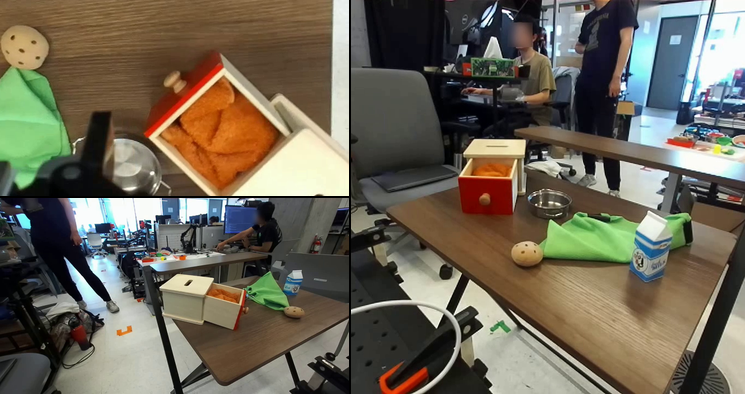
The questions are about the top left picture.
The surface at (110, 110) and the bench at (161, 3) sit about 149 mm from each other.
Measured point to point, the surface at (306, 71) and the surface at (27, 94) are 337 mm apart.
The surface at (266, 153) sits 499 mm from the camera.
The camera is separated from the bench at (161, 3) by 514 mm.
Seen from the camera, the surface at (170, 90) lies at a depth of 551 mm.
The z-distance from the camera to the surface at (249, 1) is 513 mm.
